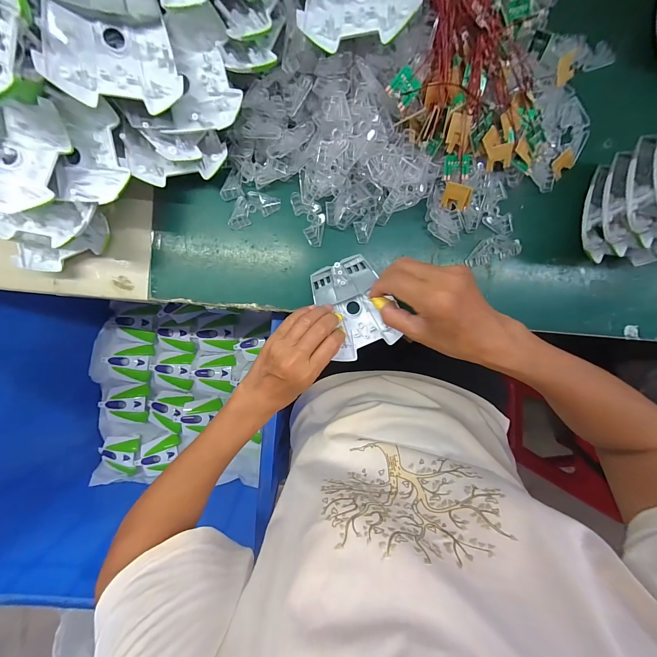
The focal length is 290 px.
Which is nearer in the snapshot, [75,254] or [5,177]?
[5,177]

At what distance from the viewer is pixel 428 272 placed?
24.2cm

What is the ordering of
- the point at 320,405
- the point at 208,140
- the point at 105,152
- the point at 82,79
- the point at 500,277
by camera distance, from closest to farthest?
1. the point at 82,79
2. the point at 105,152
3. the point at 208,140
4. the point at 500,277
5. the point at 320,405

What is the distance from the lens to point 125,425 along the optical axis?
69.2 cm

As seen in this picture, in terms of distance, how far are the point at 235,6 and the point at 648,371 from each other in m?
0.860

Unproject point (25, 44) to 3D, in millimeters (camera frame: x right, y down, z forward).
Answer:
(-232, -218, 218)

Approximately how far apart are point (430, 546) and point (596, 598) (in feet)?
0.334

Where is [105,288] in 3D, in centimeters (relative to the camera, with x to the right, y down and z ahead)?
(-26.6, -4.8, 34.1)

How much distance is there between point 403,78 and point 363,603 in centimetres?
42.4

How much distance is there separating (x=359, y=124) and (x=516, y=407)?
3.244ft

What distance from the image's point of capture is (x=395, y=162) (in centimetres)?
29.1

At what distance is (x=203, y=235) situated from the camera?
0.340 m

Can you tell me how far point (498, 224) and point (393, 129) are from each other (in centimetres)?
16.4

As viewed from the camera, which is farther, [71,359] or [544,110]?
[71,359]

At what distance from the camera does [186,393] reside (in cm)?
71.6

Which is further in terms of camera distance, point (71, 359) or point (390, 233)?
point (71, 359)

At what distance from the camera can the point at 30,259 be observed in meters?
0.313

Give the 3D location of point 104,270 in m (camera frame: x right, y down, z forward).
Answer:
(-0.263, -0.068, 0.335)

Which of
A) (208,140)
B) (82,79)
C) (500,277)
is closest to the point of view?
(82,79)

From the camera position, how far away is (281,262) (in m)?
0.343

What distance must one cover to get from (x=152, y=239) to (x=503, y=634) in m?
0.454

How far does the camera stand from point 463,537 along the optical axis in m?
0.232

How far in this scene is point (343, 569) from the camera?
0.215 m
